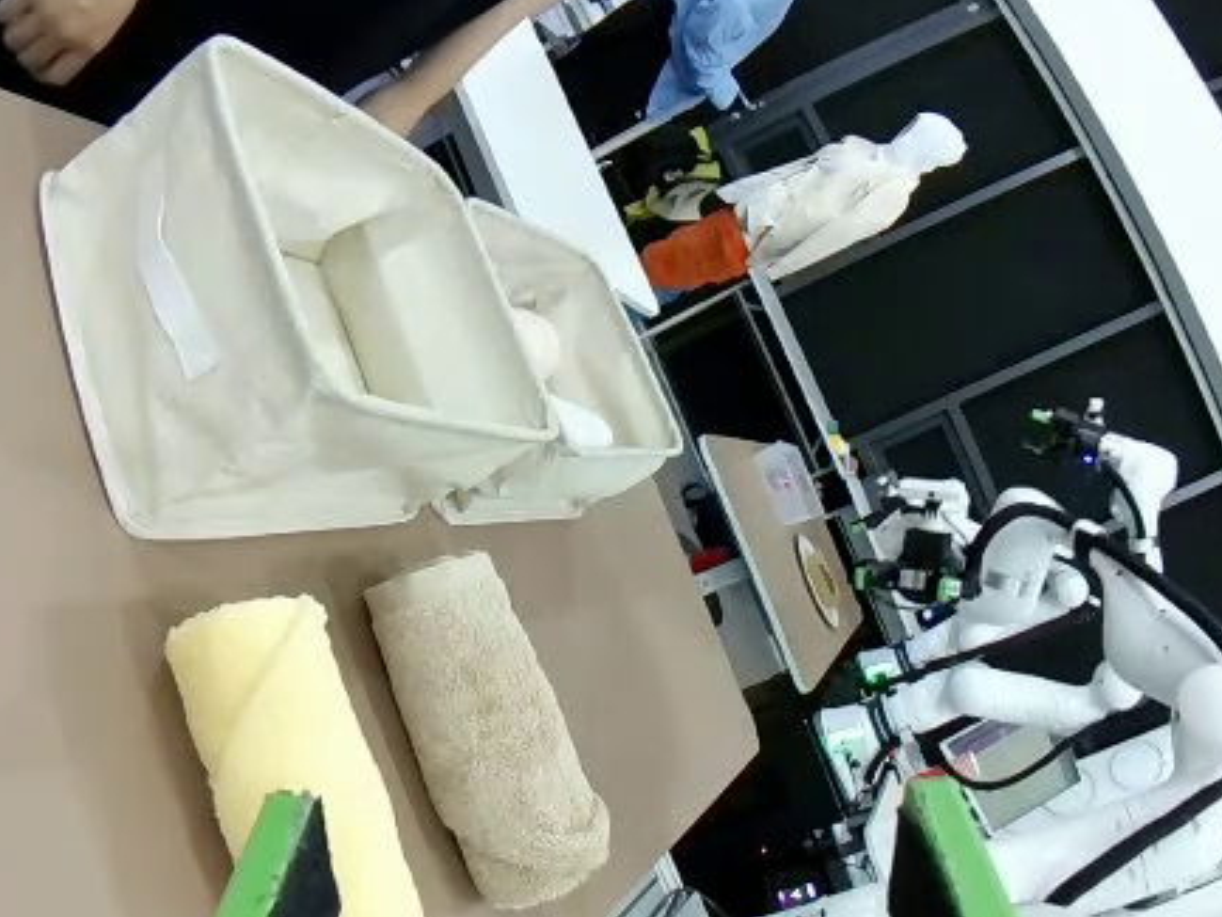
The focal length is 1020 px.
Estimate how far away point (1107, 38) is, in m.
3.46
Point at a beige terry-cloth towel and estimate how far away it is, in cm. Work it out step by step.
Position in the image: (520, 805)
Edge pixels: (414, 571), (560, 896)
Span in pixels = √((560 - 414)² + (896 - 571)²) = 356 px
Real span ≈ 20.4 cm
Distance from the camera = focal length × real span / span in pixels = 1020 × 20.4 / 356 = 58.4 cm
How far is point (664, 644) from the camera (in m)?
1.07
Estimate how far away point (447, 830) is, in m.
0.60
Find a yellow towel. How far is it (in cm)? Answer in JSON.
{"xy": [269, 709], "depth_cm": 41.7}
